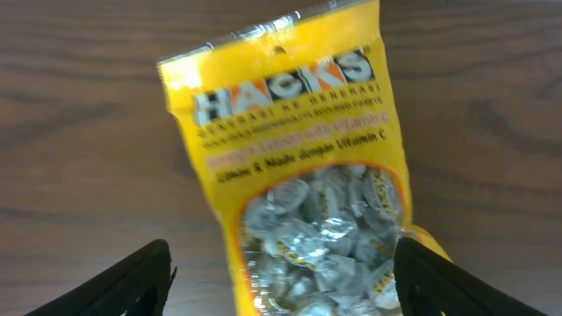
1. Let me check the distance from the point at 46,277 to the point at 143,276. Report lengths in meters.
0.105
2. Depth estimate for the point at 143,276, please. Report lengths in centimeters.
7.6
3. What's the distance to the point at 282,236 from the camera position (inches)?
4.9
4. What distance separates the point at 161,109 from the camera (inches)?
6.1
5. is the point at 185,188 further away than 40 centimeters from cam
no
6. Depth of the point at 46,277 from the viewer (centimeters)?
14.0
